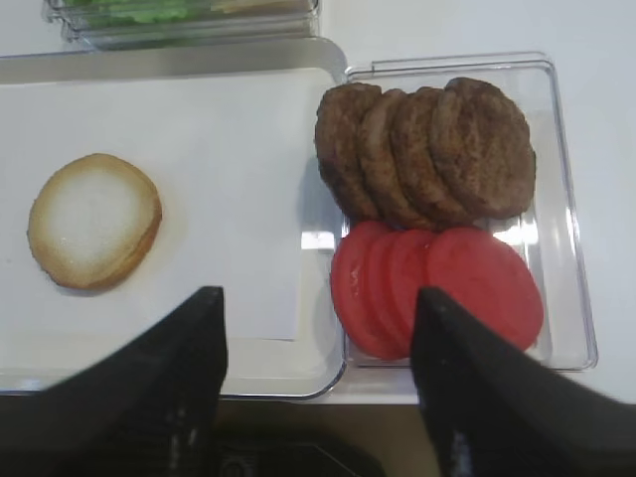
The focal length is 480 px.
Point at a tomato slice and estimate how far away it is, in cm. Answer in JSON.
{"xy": [484, 275], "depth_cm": 29.2}
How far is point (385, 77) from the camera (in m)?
0.31
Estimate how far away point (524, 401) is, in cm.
6.8
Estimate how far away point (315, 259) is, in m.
0.33
